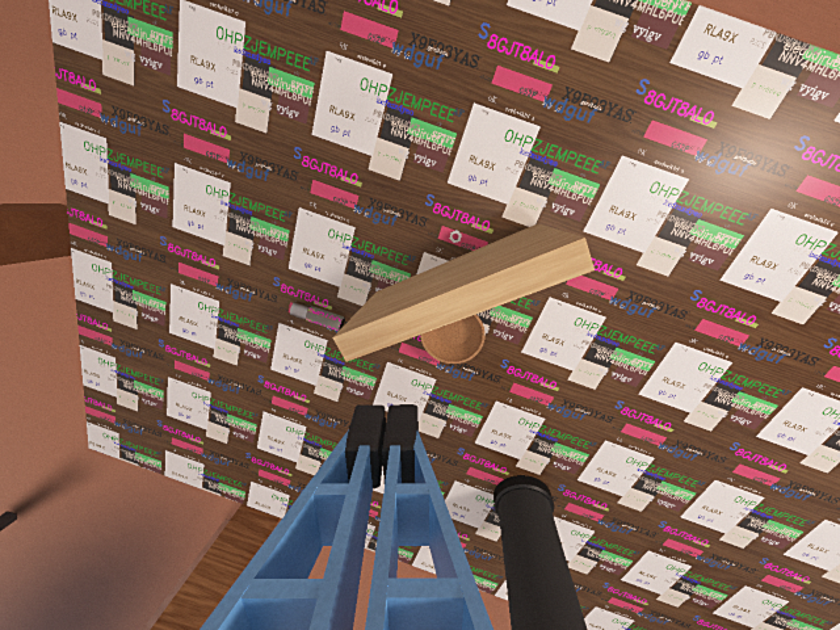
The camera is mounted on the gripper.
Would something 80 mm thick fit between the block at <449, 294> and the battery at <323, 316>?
No
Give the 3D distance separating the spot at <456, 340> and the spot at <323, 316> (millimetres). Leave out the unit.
179
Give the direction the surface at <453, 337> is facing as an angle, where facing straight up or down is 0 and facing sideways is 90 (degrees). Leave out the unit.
1
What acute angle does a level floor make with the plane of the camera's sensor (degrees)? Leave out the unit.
21
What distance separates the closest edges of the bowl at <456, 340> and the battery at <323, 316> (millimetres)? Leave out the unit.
107
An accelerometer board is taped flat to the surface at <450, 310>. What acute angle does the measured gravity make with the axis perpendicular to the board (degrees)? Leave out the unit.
0
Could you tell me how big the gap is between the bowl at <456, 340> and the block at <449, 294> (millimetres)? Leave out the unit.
19
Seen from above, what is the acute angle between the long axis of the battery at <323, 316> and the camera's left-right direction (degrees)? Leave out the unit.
17
